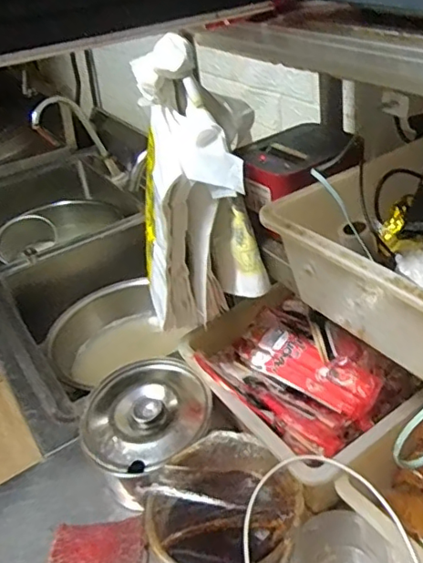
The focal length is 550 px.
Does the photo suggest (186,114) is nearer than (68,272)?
Yes

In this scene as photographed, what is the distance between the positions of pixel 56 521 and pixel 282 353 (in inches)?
14.60

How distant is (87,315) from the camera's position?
141.7cm

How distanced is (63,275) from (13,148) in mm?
775

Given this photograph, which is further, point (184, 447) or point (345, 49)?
point (184, 447)

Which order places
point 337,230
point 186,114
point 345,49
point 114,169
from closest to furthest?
point 345,49
point 337,230
point 186,114
point 114,169

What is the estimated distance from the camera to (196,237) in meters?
0.714

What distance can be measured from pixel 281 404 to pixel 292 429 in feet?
0.114

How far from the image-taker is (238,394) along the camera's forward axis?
2.461 feet

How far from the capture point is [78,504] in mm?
803

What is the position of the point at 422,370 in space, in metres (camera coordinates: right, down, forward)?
(0.185, 0.078, 0.478)

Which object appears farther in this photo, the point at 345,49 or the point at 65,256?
the point at 65,256

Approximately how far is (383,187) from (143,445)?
1.472 feet

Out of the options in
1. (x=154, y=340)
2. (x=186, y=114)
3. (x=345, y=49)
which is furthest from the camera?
(x=154, y=340)

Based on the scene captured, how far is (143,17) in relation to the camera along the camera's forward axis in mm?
431

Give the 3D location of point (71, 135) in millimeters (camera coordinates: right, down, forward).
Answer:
(-464, -493, 1878)

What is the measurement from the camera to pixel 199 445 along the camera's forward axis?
738 millimetres

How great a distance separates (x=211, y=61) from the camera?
1.198m

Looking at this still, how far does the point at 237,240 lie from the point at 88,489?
0.404 m

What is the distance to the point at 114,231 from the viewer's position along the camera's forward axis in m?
1.453

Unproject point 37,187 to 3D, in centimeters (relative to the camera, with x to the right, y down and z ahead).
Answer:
(-58.0, -32.3, 192.1)

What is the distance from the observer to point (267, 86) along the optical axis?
3.546ft

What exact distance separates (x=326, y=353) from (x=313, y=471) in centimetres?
18.3
